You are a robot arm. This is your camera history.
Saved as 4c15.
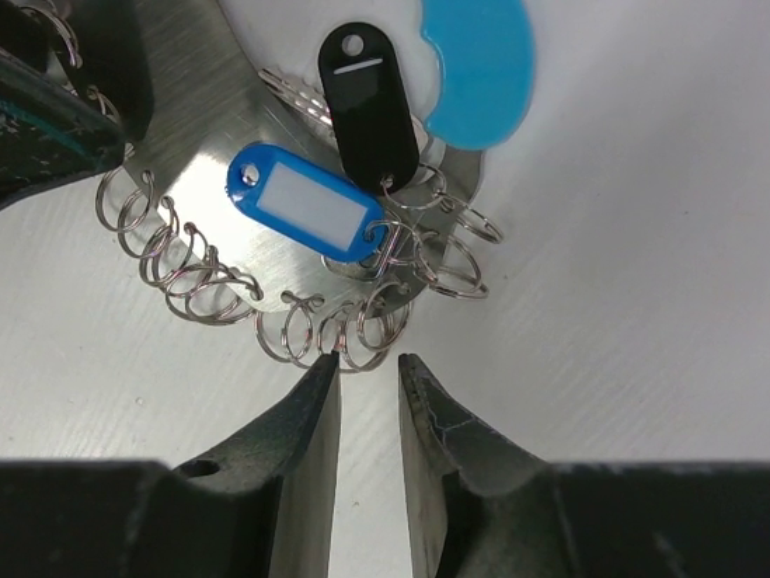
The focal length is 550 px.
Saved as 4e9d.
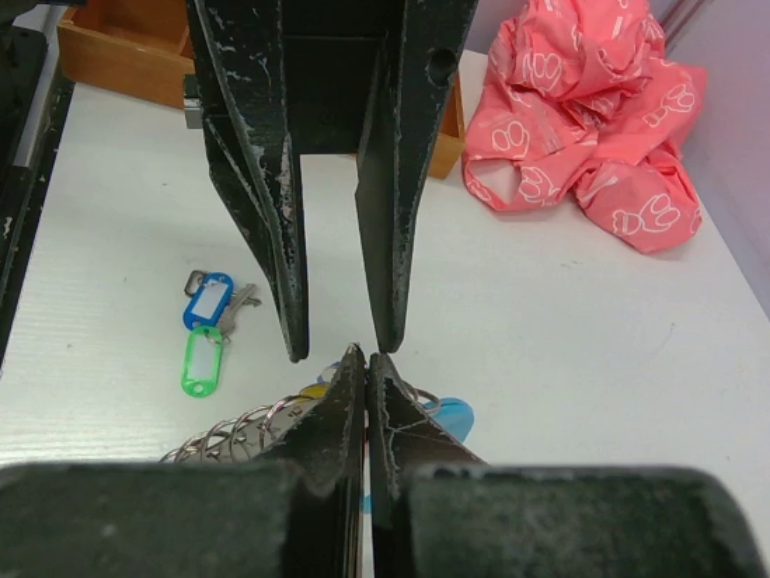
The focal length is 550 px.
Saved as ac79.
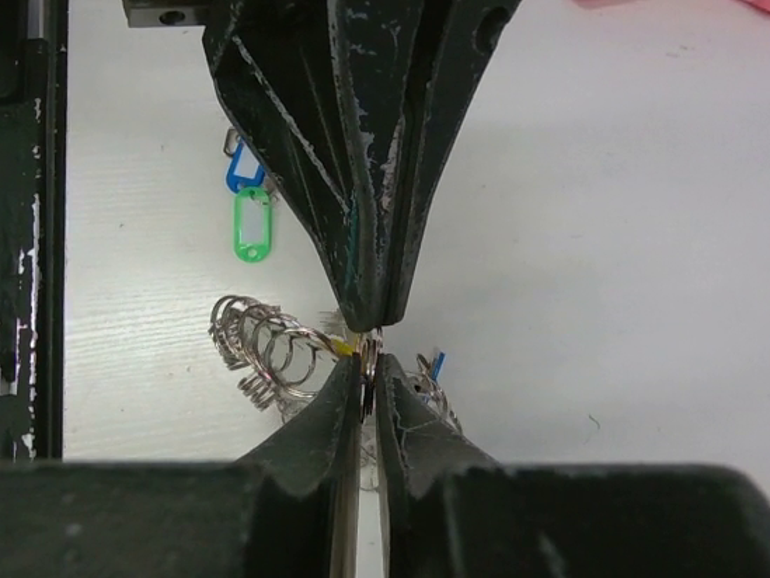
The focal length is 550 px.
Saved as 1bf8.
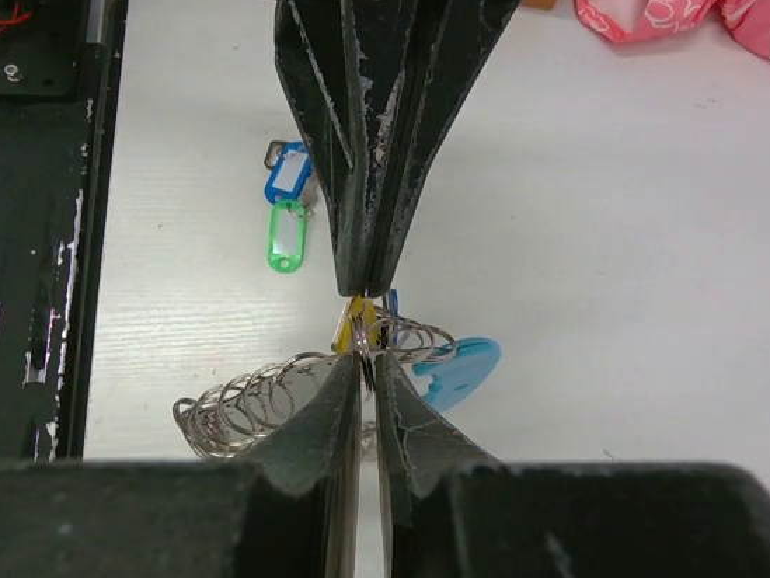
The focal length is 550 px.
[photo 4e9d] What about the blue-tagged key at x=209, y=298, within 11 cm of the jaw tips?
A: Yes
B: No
B
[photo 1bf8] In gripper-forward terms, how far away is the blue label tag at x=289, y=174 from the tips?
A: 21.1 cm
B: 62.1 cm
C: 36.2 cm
A
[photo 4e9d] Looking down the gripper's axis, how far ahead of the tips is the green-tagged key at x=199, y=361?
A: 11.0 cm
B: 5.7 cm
A
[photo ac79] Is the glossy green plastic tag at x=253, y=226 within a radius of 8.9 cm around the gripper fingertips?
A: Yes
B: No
B
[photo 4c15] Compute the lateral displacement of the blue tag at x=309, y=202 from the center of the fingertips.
1.8 cm left
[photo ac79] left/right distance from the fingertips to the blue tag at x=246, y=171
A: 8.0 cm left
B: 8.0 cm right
A
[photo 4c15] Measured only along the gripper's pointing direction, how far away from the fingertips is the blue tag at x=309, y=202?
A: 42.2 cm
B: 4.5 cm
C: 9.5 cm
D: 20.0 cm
B
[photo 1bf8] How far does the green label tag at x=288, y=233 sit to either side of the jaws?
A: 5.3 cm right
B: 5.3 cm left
B
